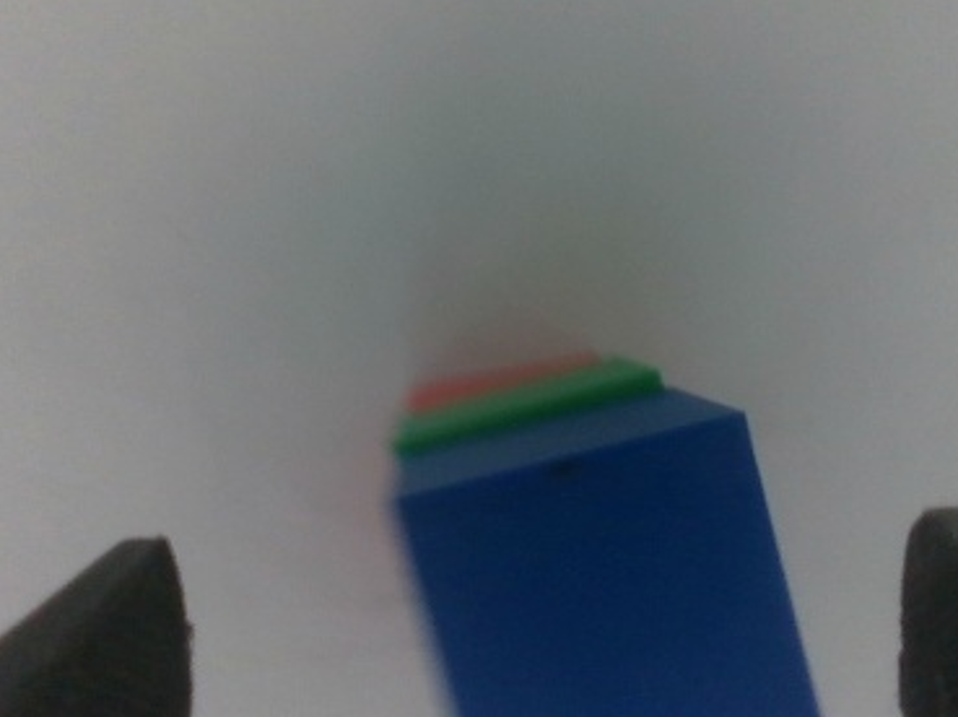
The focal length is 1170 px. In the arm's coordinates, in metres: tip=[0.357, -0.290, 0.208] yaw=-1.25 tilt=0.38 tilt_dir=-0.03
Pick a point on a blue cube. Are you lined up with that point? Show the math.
Blue cube: pixel (585, 520)
Where the gripper would land: (495, 518)
Gap right in the picture ≈ 0.013 m
Gap up in the picture ≈ -0.001 m
Picture right, in the arm's axes = (cos(yaw), sin(yaw)) = (cos(-1.25), sin(-1.25)) = (0.315, -0.949)
Picture up, in the arm's axes = (-sin(yaw), cos(yaw)) = (0.949, 0.315)
Move = gap right × picture right + gap up × picture up = 0.013 × (0.315, -0.949) + (-0.001) × (0.949, 0.315) = (0.003, -0.013) m
New position = tip + move = (0.357, -0.290) + (0.003, -0.013) = (0.360, -0.303) m
Length of the move = √(0.003² + (-0.013)²) = 0.013 m
Lined up (within 0.02 m)? 0.013 < 0.02, so yes
